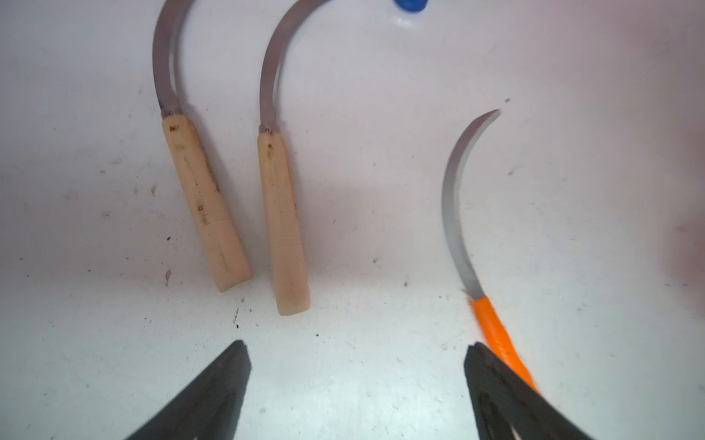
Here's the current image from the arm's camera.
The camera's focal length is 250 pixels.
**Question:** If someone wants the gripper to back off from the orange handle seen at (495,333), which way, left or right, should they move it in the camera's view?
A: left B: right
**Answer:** A

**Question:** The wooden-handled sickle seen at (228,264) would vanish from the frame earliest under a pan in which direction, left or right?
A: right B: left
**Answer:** A

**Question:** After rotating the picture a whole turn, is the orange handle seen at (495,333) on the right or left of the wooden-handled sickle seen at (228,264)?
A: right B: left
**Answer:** A

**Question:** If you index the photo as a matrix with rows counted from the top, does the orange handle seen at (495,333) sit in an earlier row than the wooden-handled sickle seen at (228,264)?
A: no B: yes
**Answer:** A

